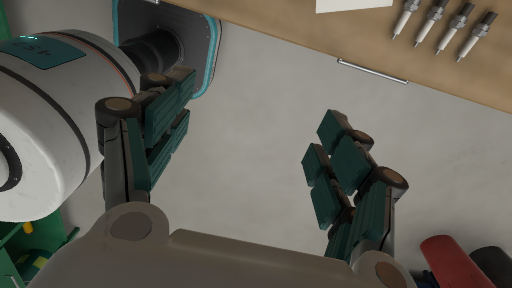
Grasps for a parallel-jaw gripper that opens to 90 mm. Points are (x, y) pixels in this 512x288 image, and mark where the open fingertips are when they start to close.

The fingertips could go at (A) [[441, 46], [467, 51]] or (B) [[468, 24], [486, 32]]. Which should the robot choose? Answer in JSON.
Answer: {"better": "B", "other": "blocked"}

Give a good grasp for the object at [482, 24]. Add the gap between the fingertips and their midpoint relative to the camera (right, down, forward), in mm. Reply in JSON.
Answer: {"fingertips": [[461, 32], [480, 40]], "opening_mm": 40, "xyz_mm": [380, -190, 406]}

